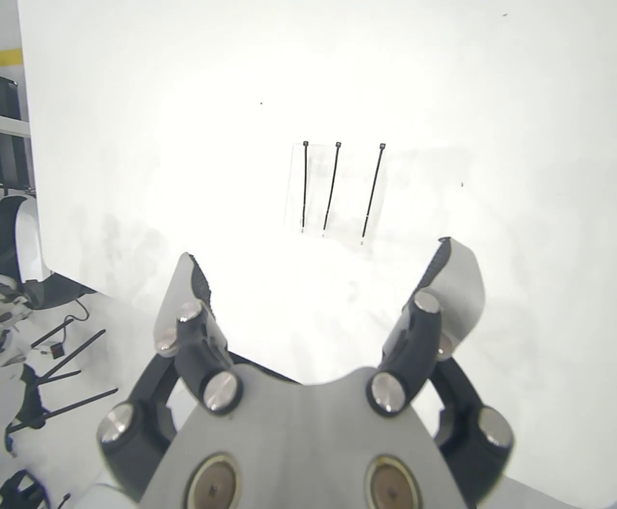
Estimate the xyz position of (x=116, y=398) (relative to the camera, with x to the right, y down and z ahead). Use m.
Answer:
(-1.797, 1.429, 1.945)

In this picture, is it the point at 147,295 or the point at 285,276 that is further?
the point at 147,295

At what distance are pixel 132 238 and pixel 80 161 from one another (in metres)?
0.191

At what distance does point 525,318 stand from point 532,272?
0.154 ft

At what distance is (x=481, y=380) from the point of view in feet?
0.760

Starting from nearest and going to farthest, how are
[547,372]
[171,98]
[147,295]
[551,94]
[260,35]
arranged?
[551,94] → [547,372] → [260,35] → [171,98] → [147,295]

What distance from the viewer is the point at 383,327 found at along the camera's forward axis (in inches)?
10.20

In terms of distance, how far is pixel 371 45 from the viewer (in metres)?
0.219

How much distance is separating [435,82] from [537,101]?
0.274 feet

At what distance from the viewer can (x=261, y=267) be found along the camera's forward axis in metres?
0.304

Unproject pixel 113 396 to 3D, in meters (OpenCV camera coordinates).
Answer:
(-1.838, 1.416, 1.956)

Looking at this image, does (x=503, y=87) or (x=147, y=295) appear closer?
(x=503, y=87)

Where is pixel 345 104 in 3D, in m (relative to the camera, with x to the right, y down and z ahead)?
(0.037, -0.150, 0.236)

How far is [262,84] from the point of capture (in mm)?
264

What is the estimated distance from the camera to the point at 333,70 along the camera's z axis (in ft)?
0.769

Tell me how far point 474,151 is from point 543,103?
58 millimetres

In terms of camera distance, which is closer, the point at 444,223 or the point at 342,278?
the point at 444,223

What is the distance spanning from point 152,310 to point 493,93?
0.562 meters

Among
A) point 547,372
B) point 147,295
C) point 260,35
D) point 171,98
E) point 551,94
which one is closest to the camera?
point 551,94

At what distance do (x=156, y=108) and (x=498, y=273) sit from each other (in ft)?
1.610

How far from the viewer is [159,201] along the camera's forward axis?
13.90 inches

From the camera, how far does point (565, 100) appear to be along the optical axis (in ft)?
0.583

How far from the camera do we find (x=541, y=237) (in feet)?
0.643
